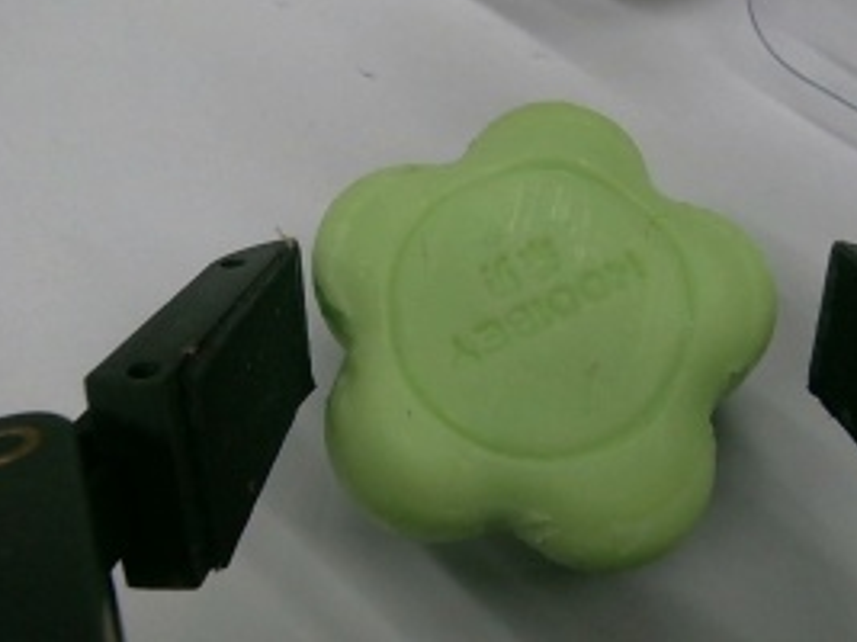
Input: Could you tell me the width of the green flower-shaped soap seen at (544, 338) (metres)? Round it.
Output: 0.06 metres
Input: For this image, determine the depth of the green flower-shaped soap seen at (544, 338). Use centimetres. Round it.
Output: 9 centimetres
